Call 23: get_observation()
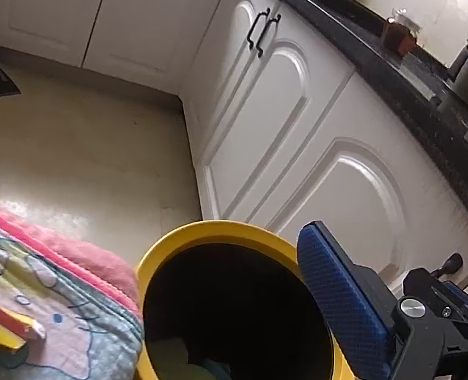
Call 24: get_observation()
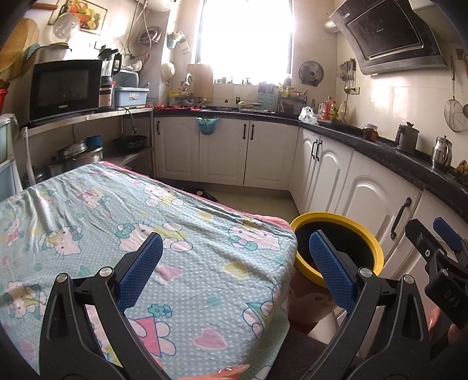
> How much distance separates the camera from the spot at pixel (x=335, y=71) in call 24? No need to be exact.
around 154cm
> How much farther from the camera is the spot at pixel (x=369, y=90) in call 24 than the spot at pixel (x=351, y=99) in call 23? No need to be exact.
45cm
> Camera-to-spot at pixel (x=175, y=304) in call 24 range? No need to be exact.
around 18cm
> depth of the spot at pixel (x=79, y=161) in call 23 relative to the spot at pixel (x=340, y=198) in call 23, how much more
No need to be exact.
around 53cm
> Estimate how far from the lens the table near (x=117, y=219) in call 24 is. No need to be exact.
around 30cm
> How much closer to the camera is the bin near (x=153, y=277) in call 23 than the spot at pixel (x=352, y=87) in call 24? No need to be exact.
95cm
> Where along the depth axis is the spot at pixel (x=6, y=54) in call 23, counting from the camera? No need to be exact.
around 117cm
